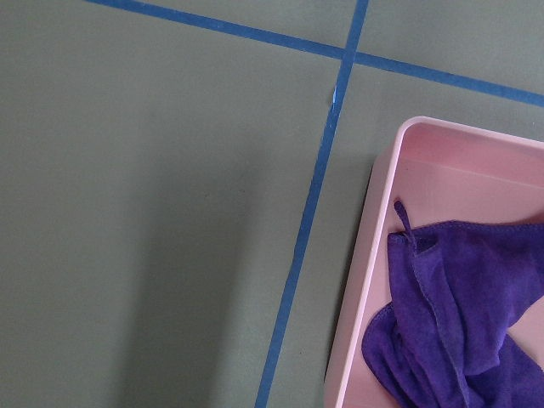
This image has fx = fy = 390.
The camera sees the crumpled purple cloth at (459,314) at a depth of 31.5 centimetres.
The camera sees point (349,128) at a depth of 34.8 centimetres.
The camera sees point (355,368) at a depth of 35.0 centimetres.
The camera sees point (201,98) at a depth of 35.3 centimetres.
